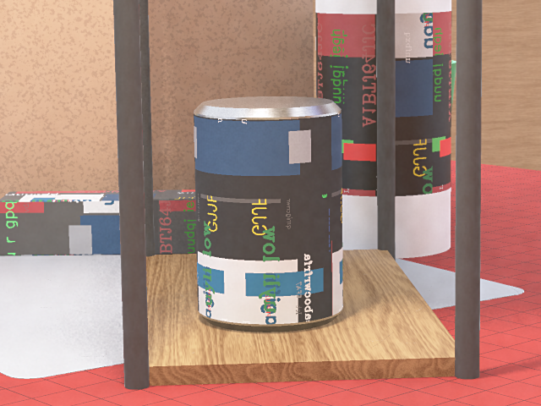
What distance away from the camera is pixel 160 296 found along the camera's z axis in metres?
0.845

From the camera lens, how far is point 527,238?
1055 mm

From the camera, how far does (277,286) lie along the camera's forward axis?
0.753 metres

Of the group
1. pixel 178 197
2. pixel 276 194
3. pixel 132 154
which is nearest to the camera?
pixel 132 154

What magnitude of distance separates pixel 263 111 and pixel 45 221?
1.014 feet

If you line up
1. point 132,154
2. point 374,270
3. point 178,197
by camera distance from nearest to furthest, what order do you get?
point 132,154
point 374,270
point 178,197

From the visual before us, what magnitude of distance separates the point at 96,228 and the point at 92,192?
39mm

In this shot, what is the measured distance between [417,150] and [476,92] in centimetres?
29.7

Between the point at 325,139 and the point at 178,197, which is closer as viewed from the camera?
the point at 325,139

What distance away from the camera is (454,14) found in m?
3.964

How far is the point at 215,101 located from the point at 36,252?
0.897 ft

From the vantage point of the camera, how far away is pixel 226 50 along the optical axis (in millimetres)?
1063

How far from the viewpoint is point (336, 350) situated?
724mm

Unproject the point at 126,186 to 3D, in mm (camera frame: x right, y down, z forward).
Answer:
(-63, -7, 681)

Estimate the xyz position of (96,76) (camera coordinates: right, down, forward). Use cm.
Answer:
(-11.8, -8.6, 105.6)

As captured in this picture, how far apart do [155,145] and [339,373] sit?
0.396 m

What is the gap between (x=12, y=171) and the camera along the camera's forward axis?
3.477 ft

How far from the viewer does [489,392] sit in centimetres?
68.3

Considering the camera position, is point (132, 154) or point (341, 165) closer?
point (132, 154)

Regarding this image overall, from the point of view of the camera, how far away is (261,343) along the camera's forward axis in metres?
0.738

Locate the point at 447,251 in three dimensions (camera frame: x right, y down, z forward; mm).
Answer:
(115, 32, 1011)

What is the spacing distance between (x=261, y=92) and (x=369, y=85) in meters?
0.119

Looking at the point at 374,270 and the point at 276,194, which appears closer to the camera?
the point at 276,194
